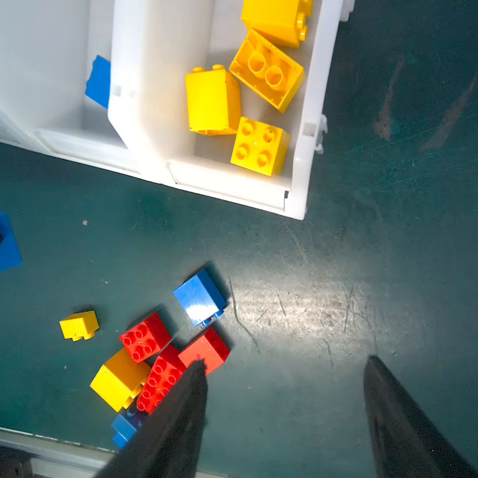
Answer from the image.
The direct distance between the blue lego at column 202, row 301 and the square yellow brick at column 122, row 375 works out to 4 inches.
